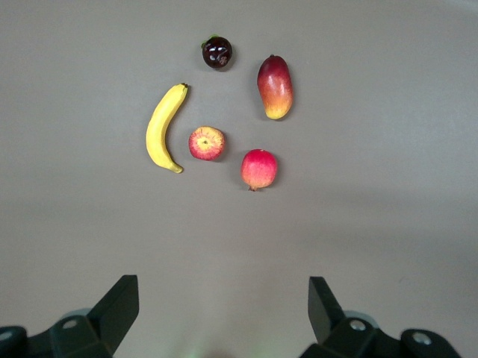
Sweeping sideways from the photo's centre, which direction gets you to the edge without ever passing the banana, right or left?
1) right
2) left
=> 1
Want the banana closer to the image centre? Push it from which side, right or left?
1) right
2) left
=> 2
